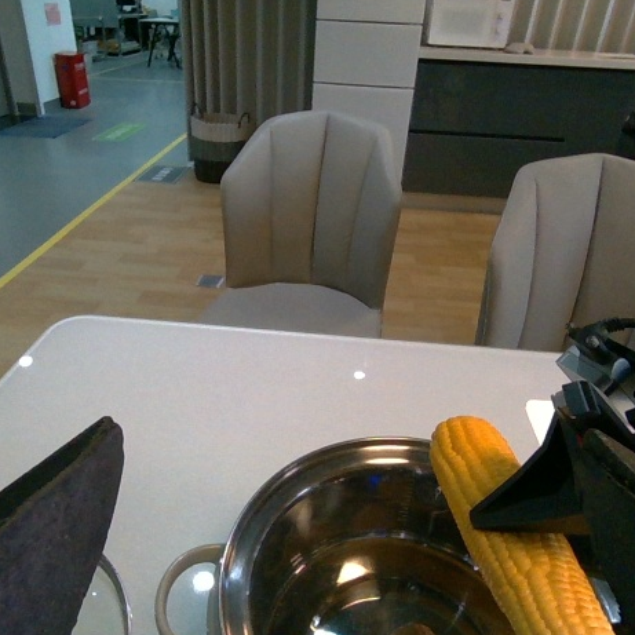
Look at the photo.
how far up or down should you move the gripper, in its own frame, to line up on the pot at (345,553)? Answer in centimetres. 28.0 down
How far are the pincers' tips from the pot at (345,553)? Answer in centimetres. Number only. 34.0
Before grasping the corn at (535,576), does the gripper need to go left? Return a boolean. false
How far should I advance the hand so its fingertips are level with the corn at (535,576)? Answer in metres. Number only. 0.076
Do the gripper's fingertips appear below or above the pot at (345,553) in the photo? above
